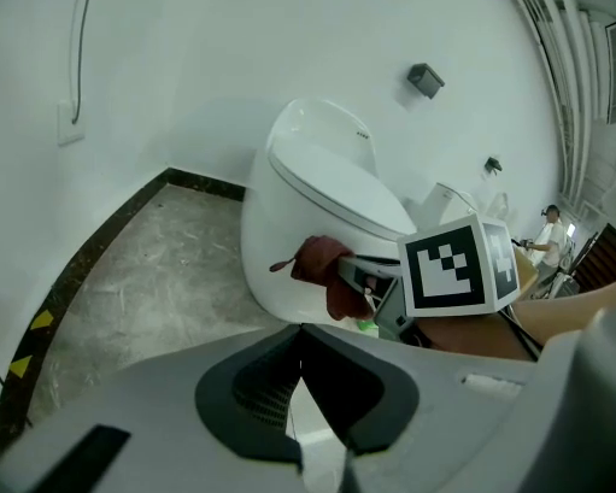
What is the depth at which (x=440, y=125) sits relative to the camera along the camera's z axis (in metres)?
0.89

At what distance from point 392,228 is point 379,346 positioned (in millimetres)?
234

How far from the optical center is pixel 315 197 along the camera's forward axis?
26.0 cm

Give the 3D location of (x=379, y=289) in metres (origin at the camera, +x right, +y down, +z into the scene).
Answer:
(0.074, 0.046, 0.181)

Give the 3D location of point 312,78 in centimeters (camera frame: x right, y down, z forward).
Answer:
(2.9, -78.9, 65.9)

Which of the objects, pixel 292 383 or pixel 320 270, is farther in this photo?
pixel 320 270

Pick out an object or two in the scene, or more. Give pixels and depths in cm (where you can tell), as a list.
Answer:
- marble floor (129, 277)
- toilet (306, 205): 27.4 cm

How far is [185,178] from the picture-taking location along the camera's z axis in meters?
0.83

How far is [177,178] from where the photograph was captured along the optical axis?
0.82 meters

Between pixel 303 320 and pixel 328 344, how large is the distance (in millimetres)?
445

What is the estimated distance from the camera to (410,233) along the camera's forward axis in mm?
312

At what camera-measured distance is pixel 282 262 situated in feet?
1.13

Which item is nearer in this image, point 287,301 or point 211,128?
point 287,301

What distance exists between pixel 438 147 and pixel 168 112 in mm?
1593

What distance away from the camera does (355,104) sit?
30.19 inches

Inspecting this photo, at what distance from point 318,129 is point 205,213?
618 millimetres

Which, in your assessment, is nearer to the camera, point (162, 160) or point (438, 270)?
point (438, 270)

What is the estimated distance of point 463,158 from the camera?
3.509 ft
